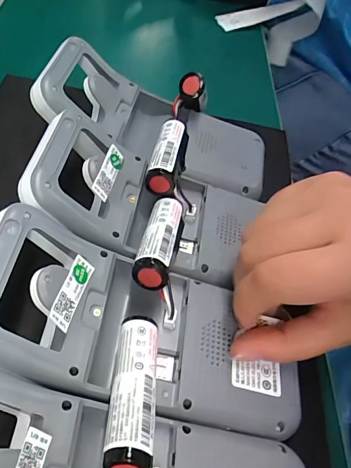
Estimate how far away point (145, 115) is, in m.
0.270
